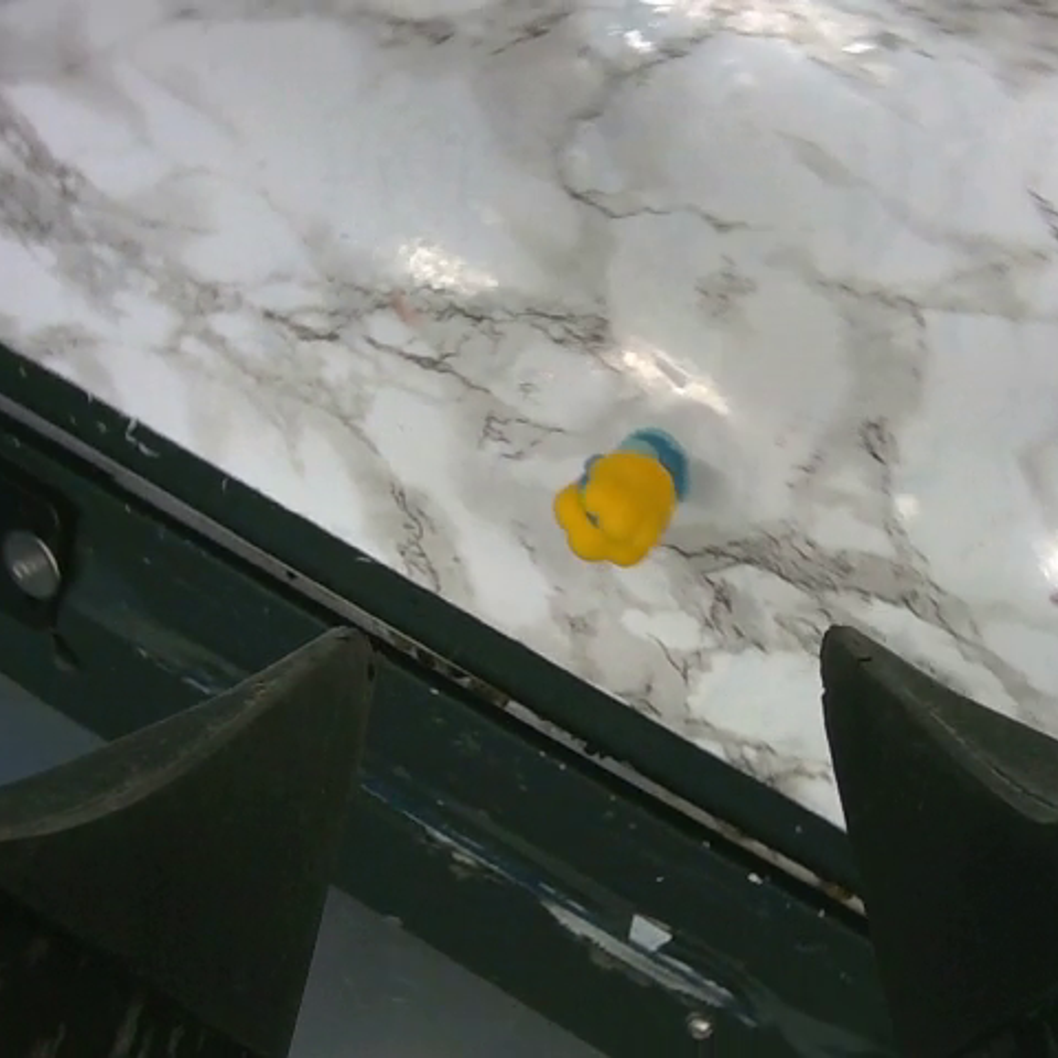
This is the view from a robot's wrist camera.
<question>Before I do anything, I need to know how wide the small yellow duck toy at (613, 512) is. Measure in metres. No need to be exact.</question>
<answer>0.03 m</answer>
